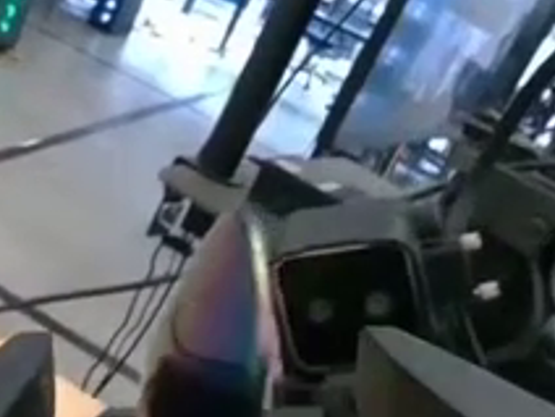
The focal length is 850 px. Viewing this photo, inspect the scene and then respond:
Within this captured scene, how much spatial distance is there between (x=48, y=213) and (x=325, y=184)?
229.0 cm

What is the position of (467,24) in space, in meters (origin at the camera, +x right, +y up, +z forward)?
(0.223, 0.222, 1.079)

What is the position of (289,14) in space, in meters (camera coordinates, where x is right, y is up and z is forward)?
(0.010, 0.221, 0.985)

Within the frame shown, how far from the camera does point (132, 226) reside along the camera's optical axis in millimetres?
3396

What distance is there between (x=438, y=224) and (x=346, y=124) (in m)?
0.584

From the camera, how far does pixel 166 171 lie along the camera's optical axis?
102.1cm

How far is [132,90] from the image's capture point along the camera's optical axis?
507.7 cm

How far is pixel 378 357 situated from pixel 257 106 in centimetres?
92.9

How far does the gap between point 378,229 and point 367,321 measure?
0.098ft

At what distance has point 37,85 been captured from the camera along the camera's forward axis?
455.7 centimetres

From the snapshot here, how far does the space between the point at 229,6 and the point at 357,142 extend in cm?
433.9

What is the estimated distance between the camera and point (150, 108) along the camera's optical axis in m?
5.042

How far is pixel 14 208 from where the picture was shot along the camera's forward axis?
3.025 metres

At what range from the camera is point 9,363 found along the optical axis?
3.53 inches

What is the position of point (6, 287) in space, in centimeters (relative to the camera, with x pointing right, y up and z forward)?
(-83.2, -24.2, 251.1)

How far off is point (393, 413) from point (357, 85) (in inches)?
29.83

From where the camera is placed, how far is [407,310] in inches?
11.04

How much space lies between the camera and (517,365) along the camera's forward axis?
327 mm
